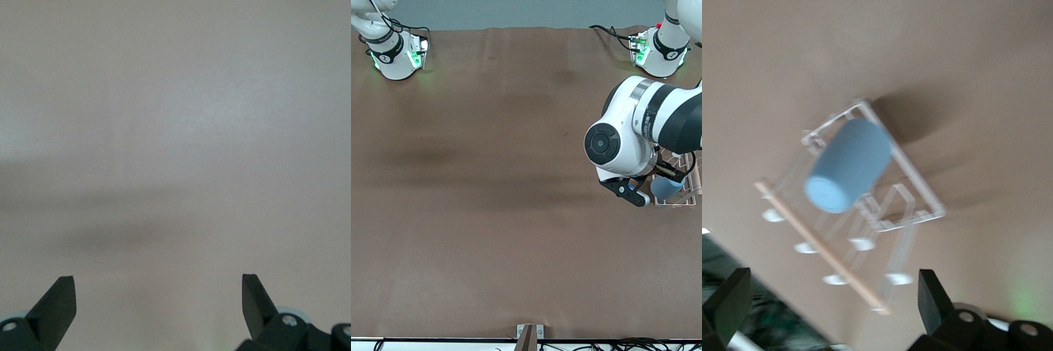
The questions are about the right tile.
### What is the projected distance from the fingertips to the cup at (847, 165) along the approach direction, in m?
Around 0.143 metres.

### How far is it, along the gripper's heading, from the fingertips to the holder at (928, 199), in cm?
Around 30.1 centimetres.

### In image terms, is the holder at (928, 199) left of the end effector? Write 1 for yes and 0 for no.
0

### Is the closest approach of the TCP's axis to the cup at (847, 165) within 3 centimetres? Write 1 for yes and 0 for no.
0

